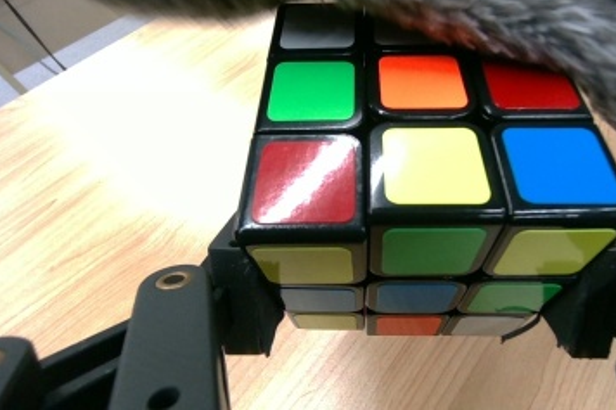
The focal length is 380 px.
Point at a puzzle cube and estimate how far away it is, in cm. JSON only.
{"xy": [429, 194], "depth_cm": 6.2}
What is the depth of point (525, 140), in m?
0.067
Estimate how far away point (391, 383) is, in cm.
14.8
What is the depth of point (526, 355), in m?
0.146
